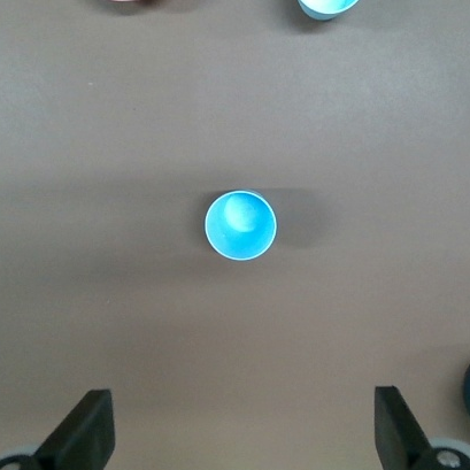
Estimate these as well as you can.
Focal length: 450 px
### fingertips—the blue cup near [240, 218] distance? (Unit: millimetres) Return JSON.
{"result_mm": 397}

